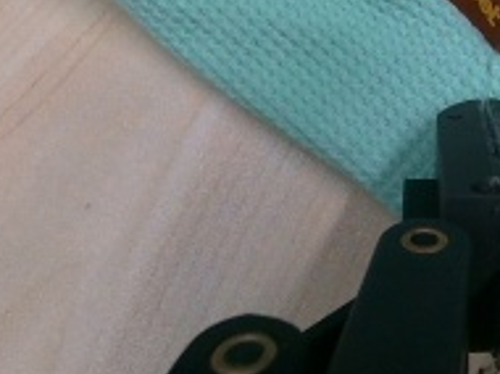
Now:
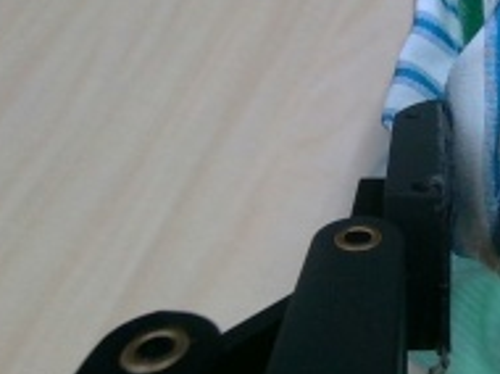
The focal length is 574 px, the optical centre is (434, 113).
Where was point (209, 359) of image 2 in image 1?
on the gripper
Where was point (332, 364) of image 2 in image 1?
on the gripper
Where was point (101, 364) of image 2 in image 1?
on the gripper
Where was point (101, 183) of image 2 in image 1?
out of view
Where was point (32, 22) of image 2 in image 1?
out of view
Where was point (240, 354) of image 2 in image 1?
on the gripper
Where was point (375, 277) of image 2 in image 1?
on the gripper
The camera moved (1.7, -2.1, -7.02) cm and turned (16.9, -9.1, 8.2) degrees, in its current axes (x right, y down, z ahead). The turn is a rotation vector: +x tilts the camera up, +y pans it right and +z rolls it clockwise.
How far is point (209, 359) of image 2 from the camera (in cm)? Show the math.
Match in image 1: it moves with the camera, so can't triangulate
Depth ≈ 5.8 cm
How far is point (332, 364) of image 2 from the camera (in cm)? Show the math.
Match in image 1: it moves with the camera, so can't triangulate
Depth ≈ 5.3 cm
